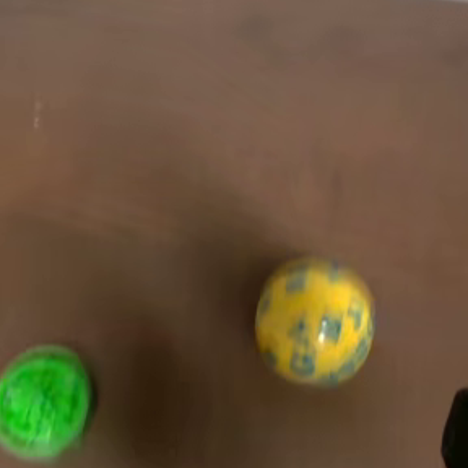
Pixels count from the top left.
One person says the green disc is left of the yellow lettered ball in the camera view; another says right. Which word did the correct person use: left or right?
left
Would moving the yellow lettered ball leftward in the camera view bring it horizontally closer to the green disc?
yes
